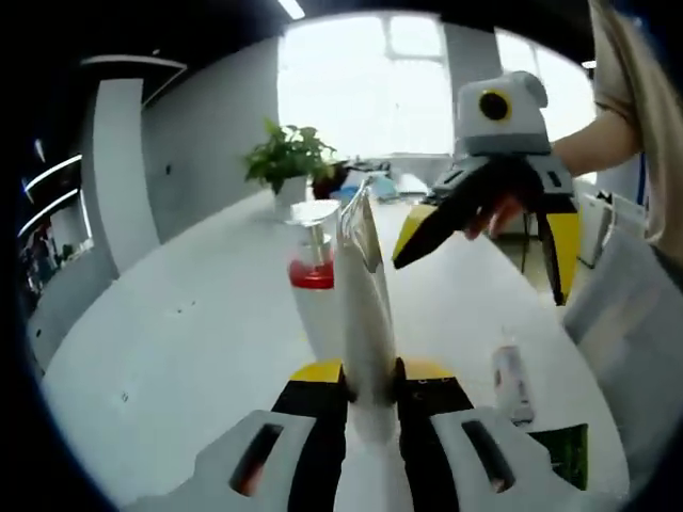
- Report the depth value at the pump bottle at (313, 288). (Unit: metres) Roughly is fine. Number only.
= 0.14
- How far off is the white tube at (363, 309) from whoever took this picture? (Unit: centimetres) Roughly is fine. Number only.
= 8
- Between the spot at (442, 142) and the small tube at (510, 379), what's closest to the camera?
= small tube at (510, 379)
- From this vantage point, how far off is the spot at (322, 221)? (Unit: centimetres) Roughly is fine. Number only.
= 14
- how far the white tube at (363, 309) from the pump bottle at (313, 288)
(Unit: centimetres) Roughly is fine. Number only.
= 7
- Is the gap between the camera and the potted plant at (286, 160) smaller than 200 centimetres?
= yep
